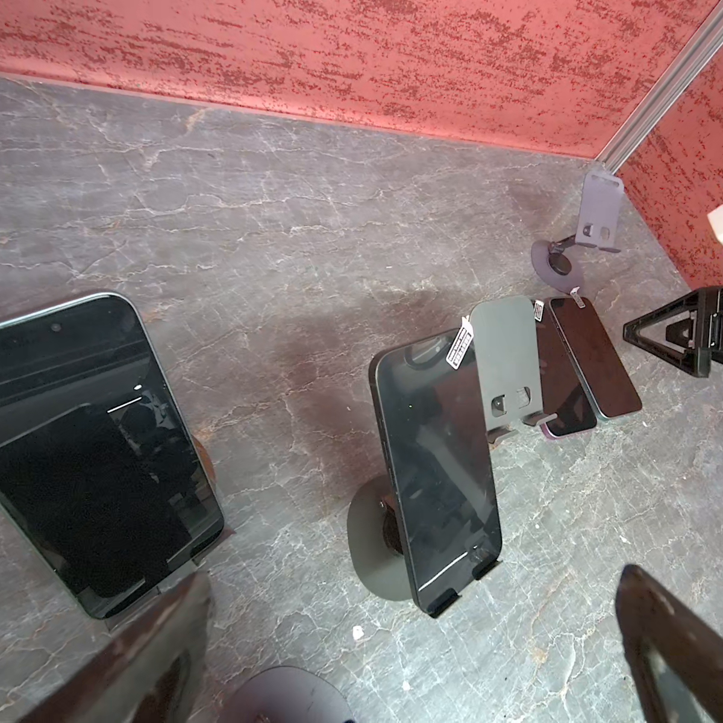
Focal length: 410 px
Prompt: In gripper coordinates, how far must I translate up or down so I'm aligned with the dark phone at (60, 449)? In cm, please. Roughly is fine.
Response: The up/down move of the end effector in its own frame that lines it up with the dark phone at (60, 449) is 2 cm down.

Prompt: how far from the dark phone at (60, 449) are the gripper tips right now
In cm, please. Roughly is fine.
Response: I estimate 17 cm.

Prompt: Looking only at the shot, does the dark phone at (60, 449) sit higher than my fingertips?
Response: Yes.

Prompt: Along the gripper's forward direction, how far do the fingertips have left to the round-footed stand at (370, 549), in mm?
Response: Close to 142 mm.

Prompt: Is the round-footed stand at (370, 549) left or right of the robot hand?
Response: Left, no doubt.

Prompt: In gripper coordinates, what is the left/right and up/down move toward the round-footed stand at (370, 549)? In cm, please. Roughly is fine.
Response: It's 3 cm left and 16 cm down in the gripper's frame.

